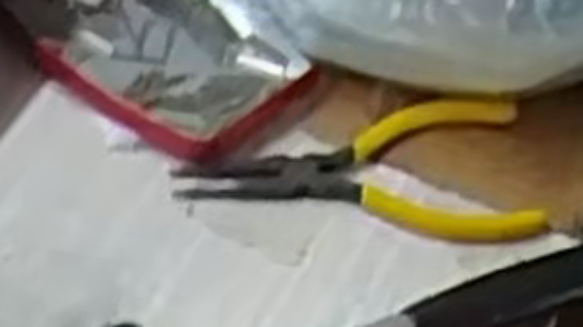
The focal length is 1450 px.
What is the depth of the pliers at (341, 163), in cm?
51.4
